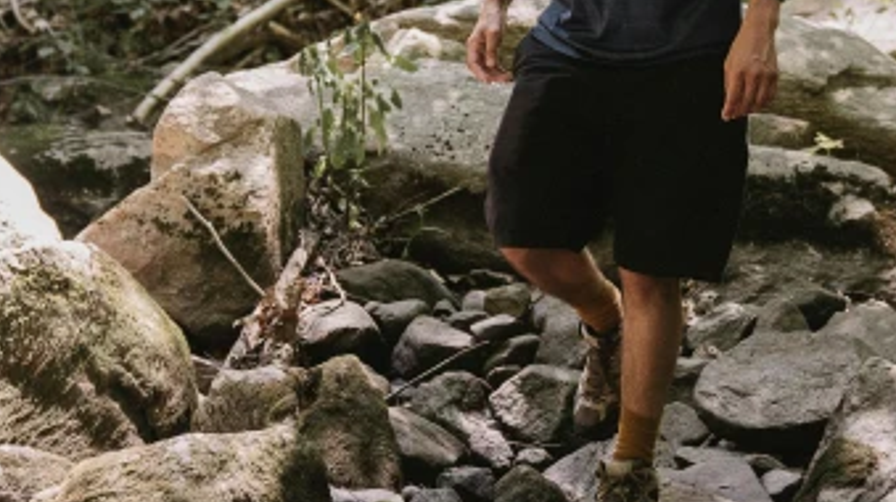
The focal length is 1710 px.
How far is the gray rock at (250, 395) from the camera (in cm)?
515.2
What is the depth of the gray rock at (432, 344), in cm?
577.7
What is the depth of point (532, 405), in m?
5.32
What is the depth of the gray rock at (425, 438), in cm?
503.5
